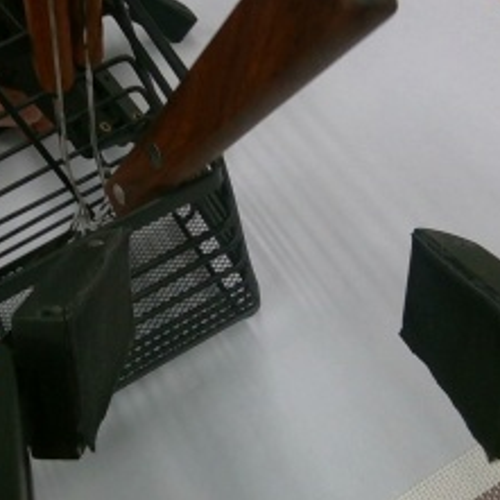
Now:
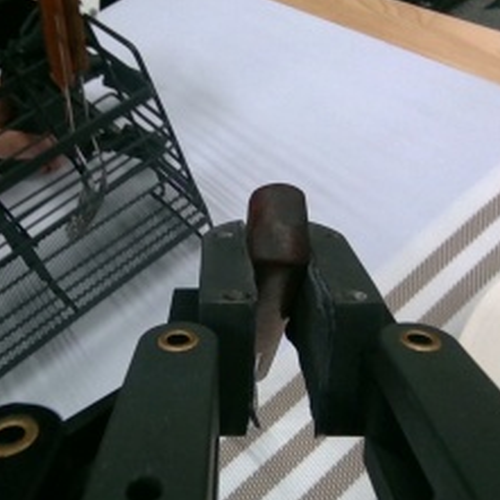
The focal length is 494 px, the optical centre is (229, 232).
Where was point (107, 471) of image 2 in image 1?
on the gripper
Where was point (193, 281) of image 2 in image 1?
[218, 379]
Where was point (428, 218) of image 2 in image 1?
out of view
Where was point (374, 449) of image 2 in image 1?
on the gripper
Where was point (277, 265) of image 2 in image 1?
moved
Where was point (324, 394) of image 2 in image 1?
on the gripper
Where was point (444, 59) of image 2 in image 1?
out of view
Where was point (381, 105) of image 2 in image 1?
out of view
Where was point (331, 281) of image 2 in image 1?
on the gripper
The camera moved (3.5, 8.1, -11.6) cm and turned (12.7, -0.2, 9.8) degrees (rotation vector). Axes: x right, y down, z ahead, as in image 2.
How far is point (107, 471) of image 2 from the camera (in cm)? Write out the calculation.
In image 1: it moves with the camera, so can't triangulate
Depth by eye ≈ 4.8 cm
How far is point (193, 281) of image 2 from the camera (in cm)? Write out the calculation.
In image 1: (218, 379)
Lens distortion: small
With the camera's turn undone = (218, 379) rotated by (-12.7, 0.2, -9.8) degrees = (256, 508)
Parallax in y = 508 - 281 = 227 px
Pixels from centre = 508 - 232 = 276 px
Depth = (focal length * move down - pixels from centre * move ahead) / parallax = (494 * 8.1 - 276 * (-11.6)) / 227 = (4001.4 - (-3201.6)) / 227 = 7203 / 227 = 31.7 cm
